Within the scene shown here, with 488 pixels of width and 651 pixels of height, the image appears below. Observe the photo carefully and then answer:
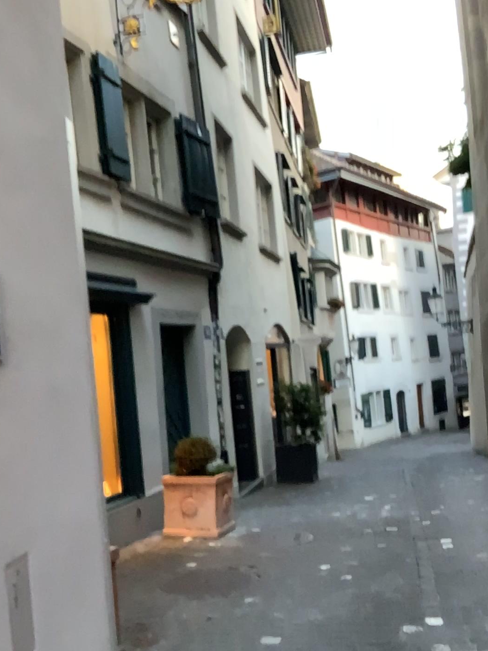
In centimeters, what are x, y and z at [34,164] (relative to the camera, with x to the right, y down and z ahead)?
(-77, -59, 277)

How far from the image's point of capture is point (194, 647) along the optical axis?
3701 mm

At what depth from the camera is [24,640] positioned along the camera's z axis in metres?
2.28

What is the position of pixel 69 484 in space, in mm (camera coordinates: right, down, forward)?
(-650, 590, 2768)

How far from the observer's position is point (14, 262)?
2.49 metres

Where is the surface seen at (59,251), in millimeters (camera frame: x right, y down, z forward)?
(-727, -290, 2950)

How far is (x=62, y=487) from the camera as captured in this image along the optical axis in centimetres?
270

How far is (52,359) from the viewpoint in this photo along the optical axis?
2.75 m

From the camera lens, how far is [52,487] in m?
2.61

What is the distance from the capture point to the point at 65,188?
3.07m

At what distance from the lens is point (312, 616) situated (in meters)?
4.09

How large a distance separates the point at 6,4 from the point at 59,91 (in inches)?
17.3

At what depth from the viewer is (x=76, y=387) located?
2846 mm
